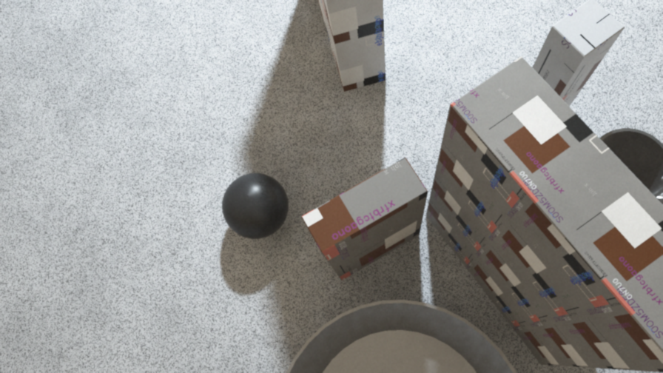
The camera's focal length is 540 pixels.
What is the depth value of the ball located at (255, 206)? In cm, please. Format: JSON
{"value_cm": 54.9}
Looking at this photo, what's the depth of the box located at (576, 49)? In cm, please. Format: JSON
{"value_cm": 43.9}
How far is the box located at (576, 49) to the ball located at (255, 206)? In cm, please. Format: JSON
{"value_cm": 32.5}
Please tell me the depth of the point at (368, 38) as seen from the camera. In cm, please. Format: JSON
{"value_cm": 55.7}
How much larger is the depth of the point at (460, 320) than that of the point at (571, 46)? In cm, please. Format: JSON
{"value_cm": 7.6}
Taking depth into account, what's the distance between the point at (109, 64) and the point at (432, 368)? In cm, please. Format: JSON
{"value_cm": 54.1}
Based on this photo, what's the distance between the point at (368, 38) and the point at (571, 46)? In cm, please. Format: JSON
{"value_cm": 19.9}
